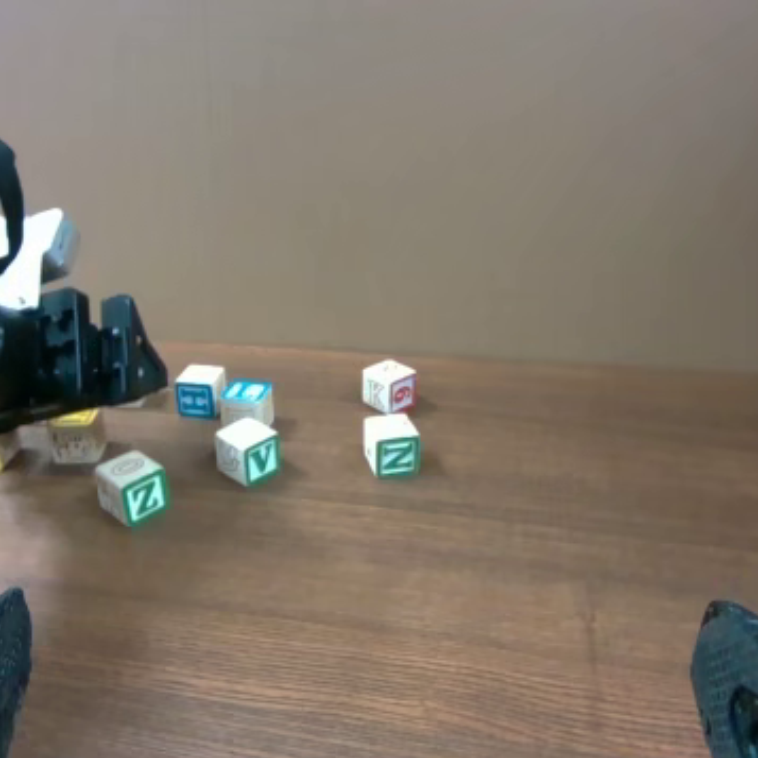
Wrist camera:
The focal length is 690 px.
If a spotlight sweeping sideways lit the pale cube at (245,442) first and then the top block at (385,379), which way was it moving, left or right?
Right
Would 'it's to the right of the top block at (385,379)' be a correct hint for locating the pale cube at (245,442) in this photo?
No
